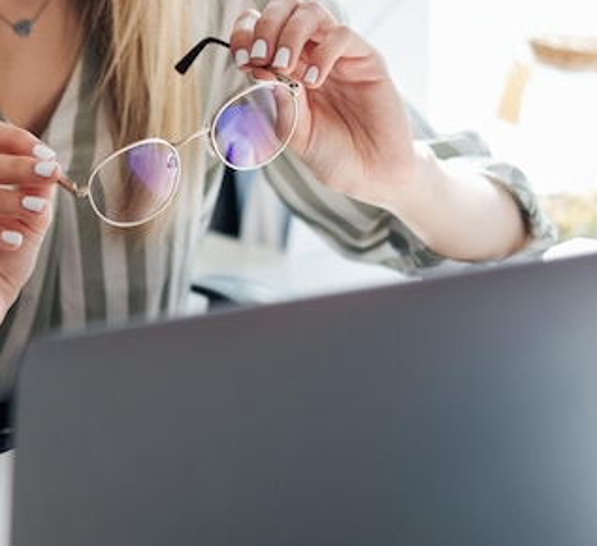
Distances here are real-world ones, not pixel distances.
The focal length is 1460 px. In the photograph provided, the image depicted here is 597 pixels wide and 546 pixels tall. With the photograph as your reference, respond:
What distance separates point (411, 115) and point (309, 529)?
75 cm

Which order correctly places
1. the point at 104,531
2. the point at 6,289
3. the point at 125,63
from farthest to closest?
the point at 125,63, the point at 6,289, the point at 104,531

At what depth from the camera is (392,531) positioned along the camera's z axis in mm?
534

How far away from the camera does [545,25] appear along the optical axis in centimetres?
252

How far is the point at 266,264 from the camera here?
204 centimetres

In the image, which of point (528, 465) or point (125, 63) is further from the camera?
point (125, 63)

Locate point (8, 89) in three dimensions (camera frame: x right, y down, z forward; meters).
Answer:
(-0.23, -0.14, 1.15)

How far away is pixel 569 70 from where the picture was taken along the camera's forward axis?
7.10 ft

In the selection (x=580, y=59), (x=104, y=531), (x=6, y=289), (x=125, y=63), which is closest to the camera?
(x=104, y=531)

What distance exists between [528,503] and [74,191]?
39 centimetres

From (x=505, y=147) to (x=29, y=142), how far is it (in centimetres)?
150

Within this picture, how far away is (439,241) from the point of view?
116 cm

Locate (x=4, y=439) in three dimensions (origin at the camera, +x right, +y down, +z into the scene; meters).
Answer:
(-0.22, 0.13, 1.09)

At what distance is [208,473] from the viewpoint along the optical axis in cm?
48

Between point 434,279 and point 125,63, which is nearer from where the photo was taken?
point 434,279

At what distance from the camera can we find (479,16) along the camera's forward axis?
2587 mm

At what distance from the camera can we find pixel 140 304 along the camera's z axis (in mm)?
1182

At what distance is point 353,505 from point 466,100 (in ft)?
7.01

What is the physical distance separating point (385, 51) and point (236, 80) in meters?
0.95

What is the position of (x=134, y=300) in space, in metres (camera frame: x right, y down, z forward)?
(-0.13, 0.02, 1.18)

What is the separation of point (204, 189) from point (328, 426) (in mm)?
750

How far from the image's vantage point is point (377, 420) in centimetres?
51

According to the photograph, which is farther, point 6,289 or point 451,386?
point 6,289
